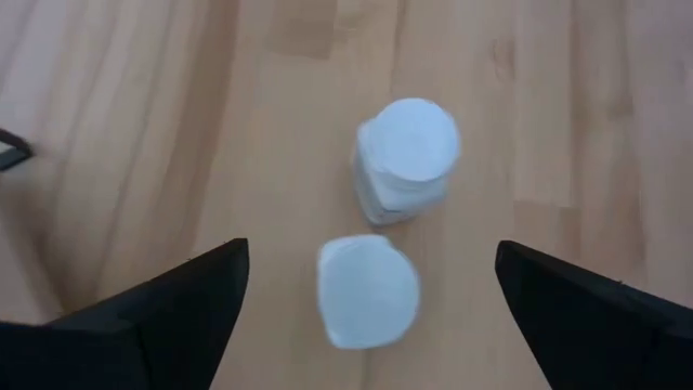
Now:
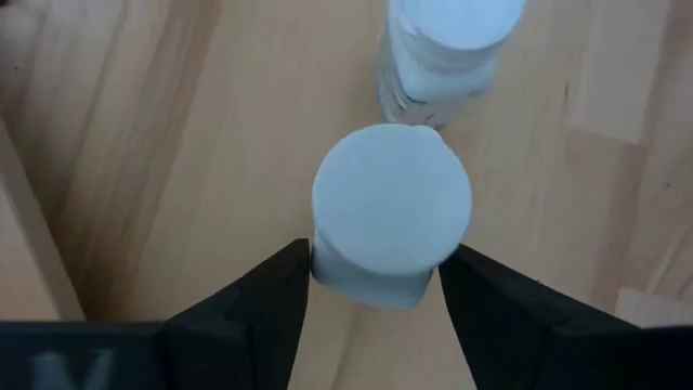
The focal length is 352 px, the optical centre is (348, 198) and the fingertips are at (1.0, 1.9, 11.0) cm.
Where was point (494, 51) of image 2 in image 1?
[441, 178]
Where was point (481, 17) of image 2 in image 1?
[428, 156]
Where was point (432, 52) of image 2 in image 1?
[398, 182]
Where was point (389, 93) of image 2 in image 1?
[368, 199]
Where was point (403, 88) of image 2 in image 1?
[380, 202]
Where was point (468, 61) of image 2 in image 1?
[425, 185]
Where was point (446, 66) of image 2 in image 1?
[409, 189]
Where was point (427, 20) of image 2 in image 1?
[390, 160]
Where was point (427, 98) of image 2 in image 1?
[398, 208]
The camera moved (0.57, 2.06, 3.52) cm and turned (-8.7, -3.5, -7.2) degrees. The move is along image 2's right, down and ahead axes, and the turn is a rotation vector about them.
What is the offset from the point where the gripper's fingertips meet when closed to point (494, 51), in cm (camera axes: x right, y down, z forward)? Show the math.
Same point in image 1: (441, 178)
Lens distortion: small
With the camera's turn undone = (441, 178) rotated by (8.7, 3.5, 7.2) degrees = (472, 137)
Shift in y = 137 − 51 = 86 px
Pixels from centre = 137 − 198 = -61 px
Depth = (focal length × move down − pixels from centre × move ahead) ÷ shift = (352 × 2.06 − (-61) × 3.52) ÷ 86 = (725.12 − (-214.72)) ÷ 86 = 939.84 ÷ 86 = 10.9 cm
Right of the camera = (x − centre x) × depth ÷ focal length = (494 − 348) × 10.9 ÷ 352 = 4.5 cm
Down from the camera = (y − centre y) × depth ÷ focal length = (51 − 198) × 10.9 ÷ 352 = -4.6 cm
From the fingertips = (right, down, depth) − fingertips = (4.5, -4.6, 10.9) − (1.0, 1.9, 11.0) = (3.5, -6.5, -0.1) cm
Between the fingers? no
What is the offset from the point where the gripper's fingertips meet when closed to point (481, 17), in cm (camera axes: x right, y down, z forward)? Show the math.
Same point in image 1: (428, 156)
Lens distortion: small
With the camera's turn undone = (428, 156) rotated by (8.7, 3.5, 7.2) degrees = (462, 112)
Shift in y = 112 − 17 = 95 px
Pixels from centre = 112 − 198 = -86 px
Depth = (focal length × move down − pixels from centre × move ahead) ÷ shift = (352 × 2.06 − (-86) × 3.52) ÷ 95 = (725.12 − (-302.72)) ÷ 95 = 1027.84 ÷ 95 = 10.8 cm
Right of the camera = (x − centre x) × depth ÷ focal length = (481 − 348) × 10.8 ÷ 352 = 4.1 cm
Down from the camera = (y − centre y) × depth ÷ focal length = (17 − 198) × 10.8 ÷ 352 = -5.6 cm
From the fingertips = (right, down, depth) − fingertips = (4.1, -5.6, 10.8) − (1.0, 1.9, 11.0) = (3.1, -7.5, -0.2) cm
Between the fingers? no
